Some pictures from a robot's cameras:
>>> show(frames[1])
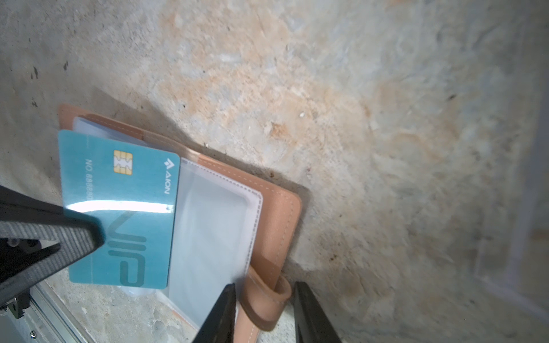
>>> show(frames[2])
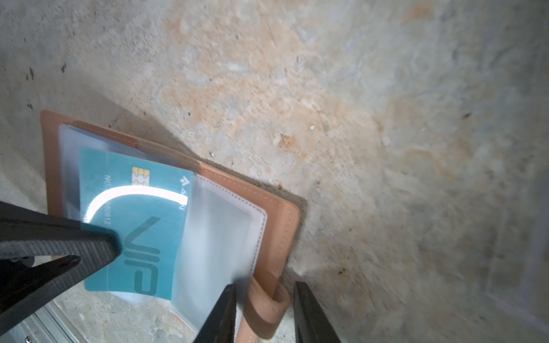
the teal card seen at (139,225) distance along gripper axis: 1 inch
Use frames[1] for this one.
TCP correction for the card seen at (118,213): left: 3 inches; up: 1 inch
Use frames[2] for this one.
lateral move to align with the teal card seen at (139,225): left: 3 inches
